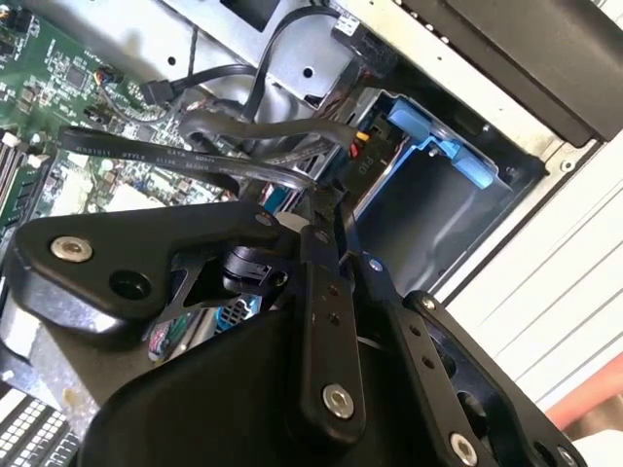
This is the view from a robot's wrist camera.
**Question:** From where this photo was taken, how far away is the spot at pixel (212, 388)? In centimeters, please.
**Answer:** about 6.4 centimeters

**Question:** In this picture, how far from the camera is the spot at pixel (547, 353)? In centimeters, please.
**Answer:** about 37.3 centimeters

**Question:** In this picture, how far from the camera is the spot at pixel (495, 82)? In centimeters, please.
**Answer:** about 12.9 centimeters

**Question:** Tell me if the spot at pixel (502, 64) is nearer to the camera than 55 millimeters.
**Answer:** no

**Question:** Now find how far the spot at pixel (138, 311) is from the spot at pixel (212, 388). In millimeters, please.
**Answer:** about 18 millimeters

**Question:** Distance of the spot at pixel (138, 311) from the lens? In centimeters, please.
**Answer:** about 6.6 centimeters

